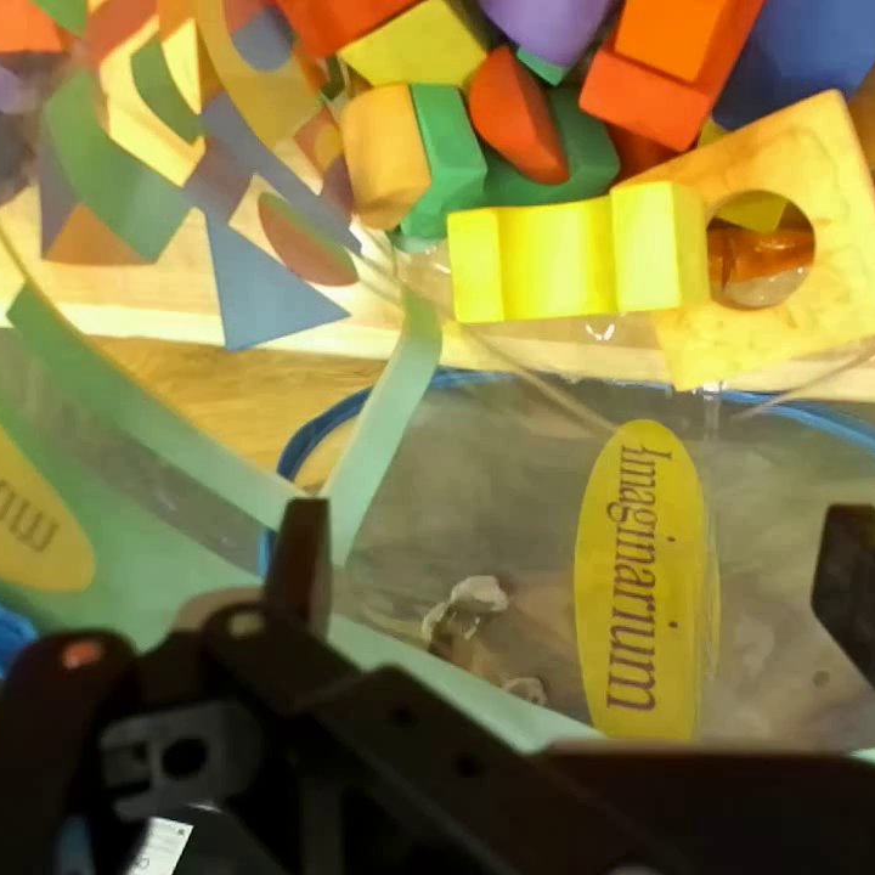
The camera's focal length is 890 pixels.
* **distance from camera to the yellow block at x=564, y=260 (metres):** 0.289
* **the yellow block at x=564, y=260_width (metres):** 0.036
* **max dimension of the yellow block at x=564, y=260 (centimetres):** 8.1
